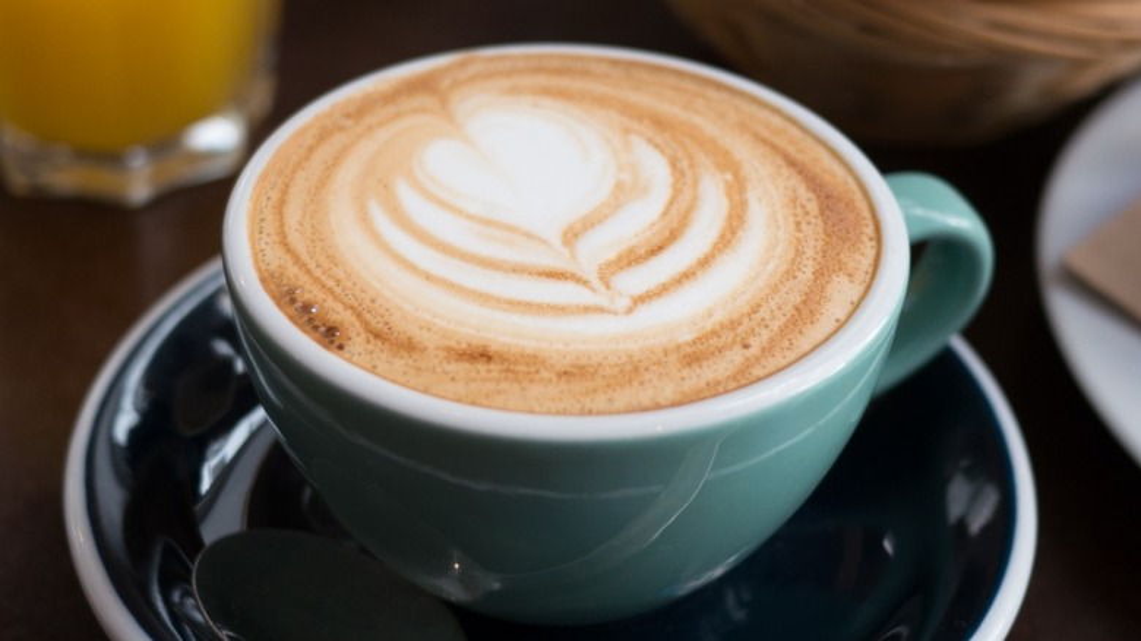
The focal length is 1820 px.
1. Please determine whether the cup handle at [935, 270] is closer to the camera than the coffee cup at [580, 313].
Nope.
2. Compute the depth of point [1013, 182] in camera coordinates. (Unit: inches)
Point [1013, 182] sits 16.9 in from the camera.
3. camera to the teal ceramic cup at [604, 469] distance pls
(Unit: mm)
The camera sees the teal ceramic cup at [604, 469] at a depth of 252 mm.
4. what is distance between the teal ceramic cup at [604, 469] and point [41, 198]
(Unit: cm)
The real-world distance between the teal ceramic cup at [604, 469] and point [41, 198] is approximately 20.8 cm.
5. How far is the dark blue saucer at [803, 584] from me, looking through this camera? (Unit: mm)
In this image, the depth of the dark blue saucer at [803, 584] is roughly 303 mm.
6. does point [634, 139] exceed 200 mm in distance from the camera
Yep.
